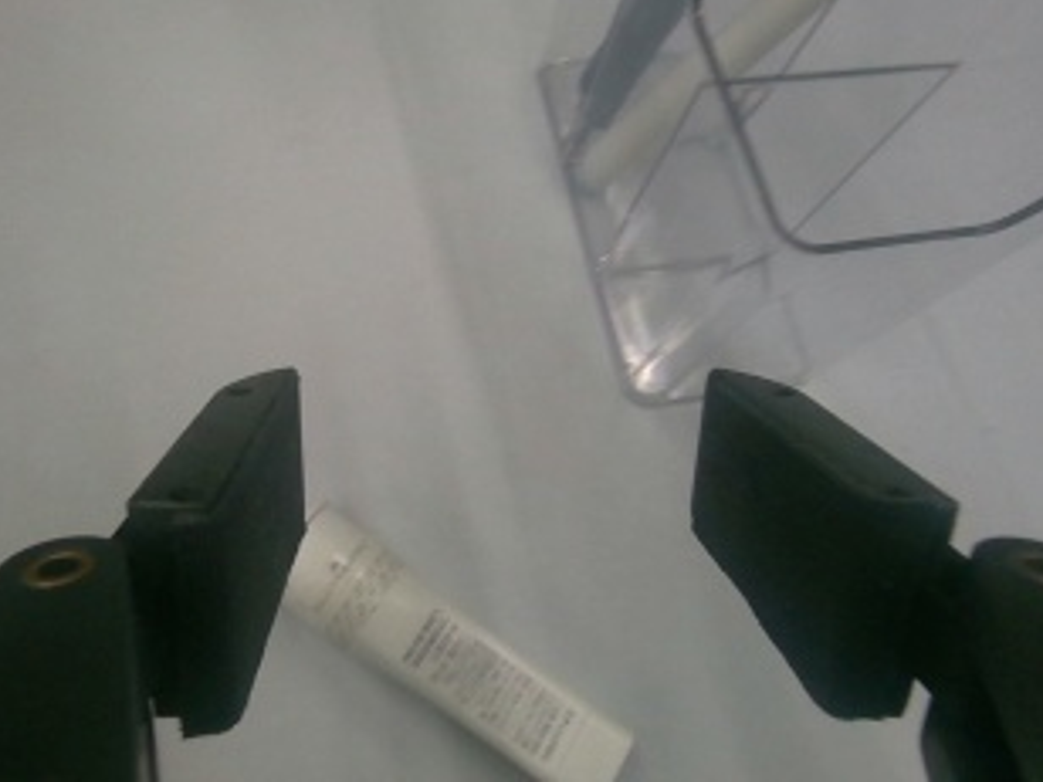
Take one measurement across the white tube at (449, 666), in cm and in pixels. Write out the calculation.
Physical size ≈ 1.9 cm
Edge pixels: (427, 698), (478, 627)
Size in the image = √((478 - 427)² + (698 - 627)²) = 87 px
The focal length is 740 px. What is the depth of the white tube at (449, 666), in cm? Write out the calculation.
Distance from the camera = focal length × physical size / size in the image = 740 × 1.9 / 87 = 16.2 cm
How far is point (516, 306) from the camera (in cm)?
21.8
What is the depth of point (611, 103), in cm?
19.2
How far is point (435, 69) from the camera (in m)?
0.25
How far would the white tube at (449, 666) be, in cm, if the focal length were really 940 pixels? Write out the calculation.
Distance from the camera = focal length × physical size / size in the image = 940 × 1.9 / 87 = 20.5 cm
